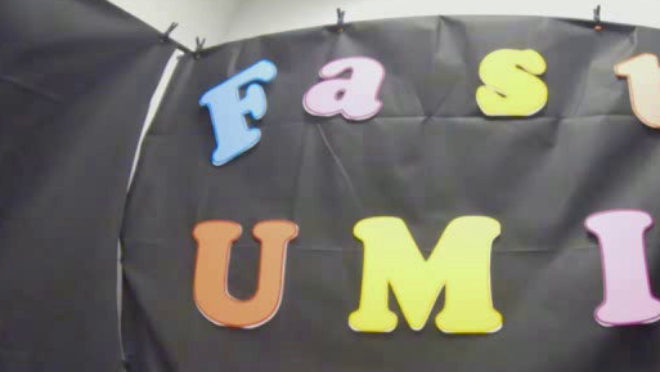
**Would point (493, 247) be more than 40 centimeters from the camera in this shot?**
yes

**Measure the straight-line distance from point (398, 175) to point (493, 247). Measure in centimeters. Round it.**
33 centimeters

**Point (649, 261) or point (286, 260), which one's closer?**
point (649, 261)

**What's the camera's distance to point (519, 12) in centimeters? Round it.**
134 centimeters

**camera to point (423, 167) distance pls
Measure in centimeters. Round it.**
107 centimeters

**Give me the range from the camera to point (619, 158). Measure in centimeters. Round it.**
86 centimeters

**Kindly provide the distance between point (619, 158) and point (649, 261). Measure in centimeters. Round it.**
32 centimeters

